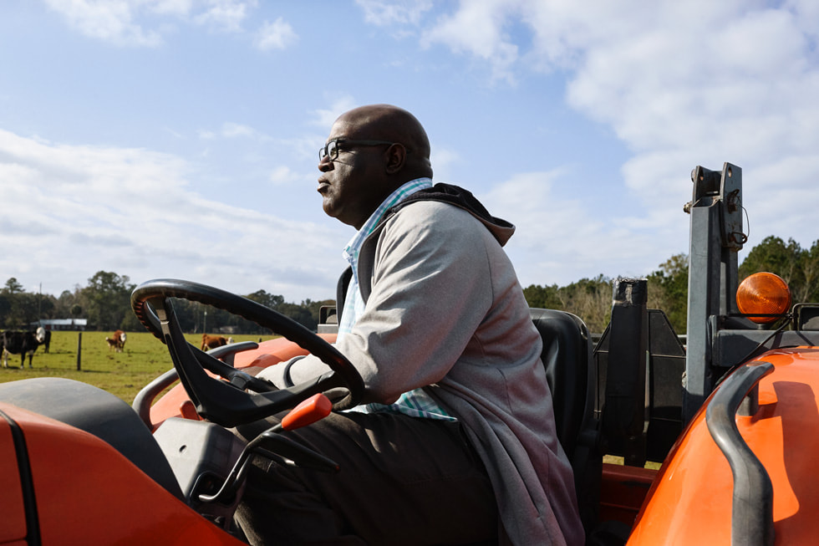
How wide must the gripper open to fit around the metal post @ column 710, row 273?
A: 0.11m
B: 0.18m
A
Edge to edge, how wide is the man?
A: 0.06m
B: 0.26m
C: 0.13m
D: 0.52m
D
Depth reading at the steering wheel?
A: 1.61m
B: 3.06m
A
